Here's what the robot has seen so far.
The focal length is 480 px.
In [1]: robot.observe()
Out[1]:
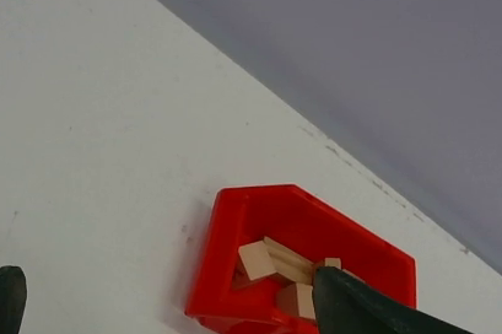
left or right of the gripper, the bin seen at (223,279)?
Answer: I'm going with right.
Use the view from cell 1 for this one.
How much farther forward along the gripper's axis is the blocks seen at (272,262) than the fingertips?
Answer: About 6.3 in, forward only.
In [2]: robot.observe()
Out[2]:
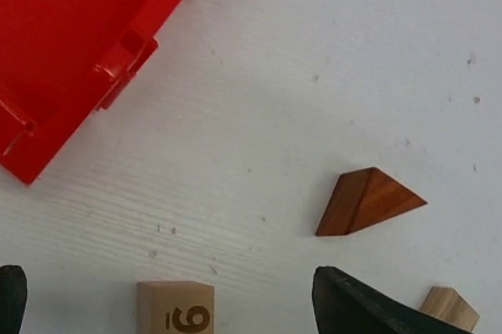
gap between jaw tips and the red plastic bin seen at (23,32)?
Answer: It measures 6.0 in.
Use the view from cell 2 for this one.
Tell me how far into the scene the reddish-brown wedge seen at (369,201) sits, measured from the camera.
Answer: About 10.0 in from the camera.
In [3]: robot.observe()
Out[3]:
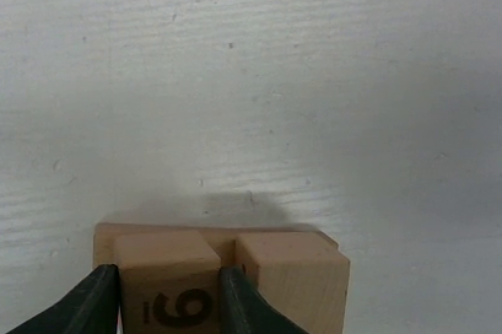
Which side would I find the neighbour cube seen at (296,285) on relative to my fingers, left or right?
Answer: Right for the neighbour cube seen at (296,285).
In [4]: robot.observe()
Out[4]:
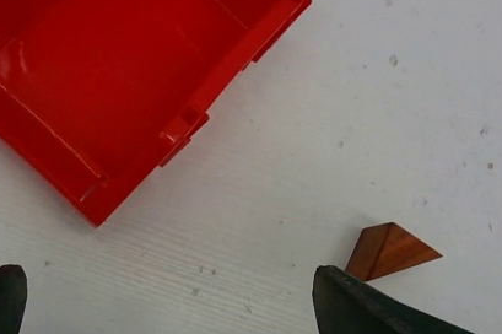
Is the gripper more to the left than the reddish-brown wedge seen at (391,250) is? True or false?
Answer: True.
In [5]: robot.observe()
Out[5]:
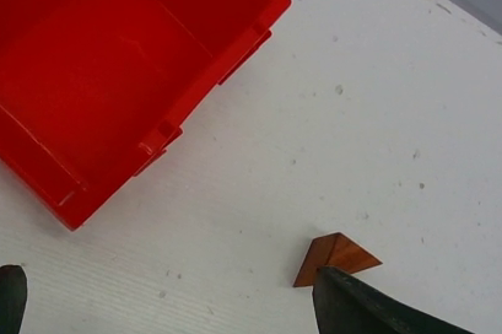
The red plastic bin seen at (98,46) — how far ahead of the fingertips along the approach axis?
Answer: Close to 8.3 in.
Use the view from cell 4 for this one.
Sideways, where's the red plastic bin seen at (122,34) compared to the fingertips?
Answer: Approximately 1.3 in left.
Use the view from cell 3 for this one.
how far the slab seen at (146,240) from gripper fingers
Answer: Around 0.8 in, I'd say.
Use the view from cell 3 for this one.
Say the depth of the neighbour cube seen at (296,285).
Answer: It's roughly 5.8 in from the lens.
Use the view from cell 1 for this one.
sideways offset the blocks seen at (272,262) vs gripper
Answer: Estimate: 3.0 in right.
